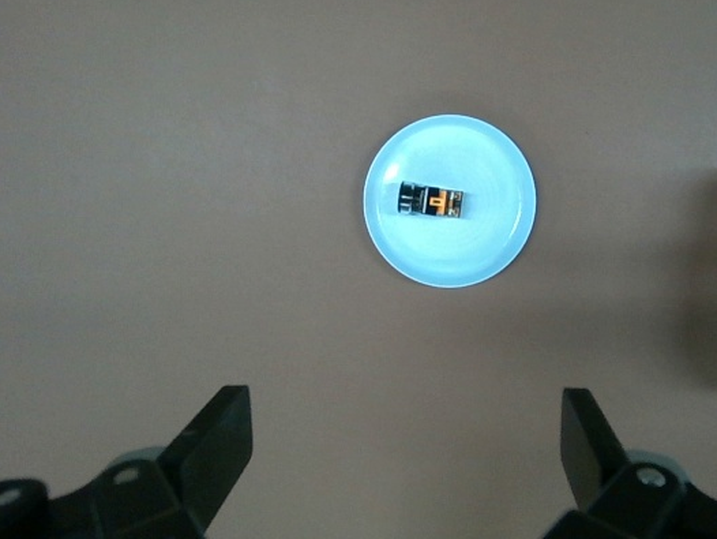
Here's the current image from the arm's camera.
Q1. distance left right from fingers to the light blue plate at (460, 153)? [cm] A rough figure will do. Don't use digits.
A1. right by three centimetres

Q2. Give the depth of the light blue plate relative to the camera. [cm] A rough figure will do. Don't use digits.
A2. fifty-eight centimetres

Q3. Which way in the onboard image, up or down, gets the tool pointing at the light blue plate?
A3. up

